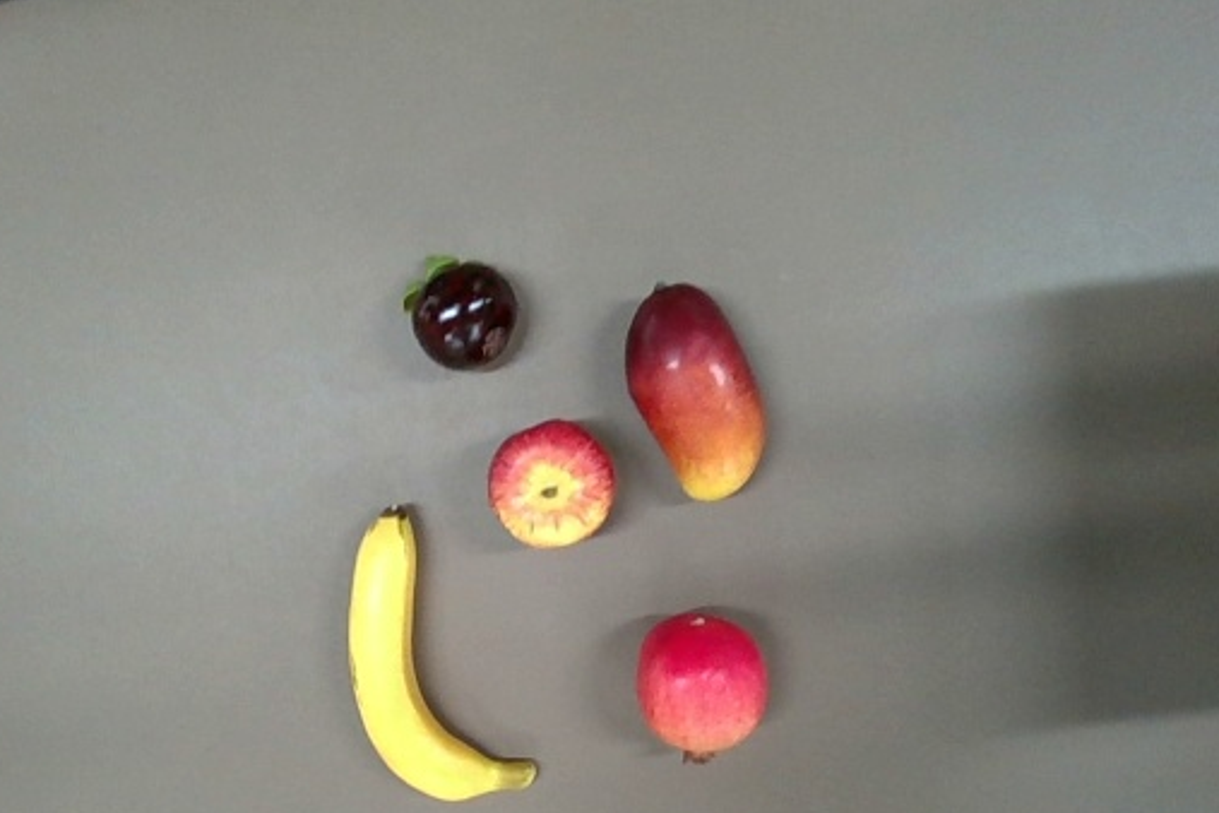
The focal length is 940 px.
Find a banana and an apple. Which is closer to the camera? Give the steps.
Banana: at (421, 751), depth ≈ 56.9 cm
Apple: at (549, 475), depth ≈ 51.3 cm
Compare the depths: 51.3 < 56.9
Answer: apple
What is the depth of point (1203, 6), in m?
0.518
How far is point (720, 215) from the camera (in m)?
0.549
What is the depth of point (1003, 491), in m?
0.559
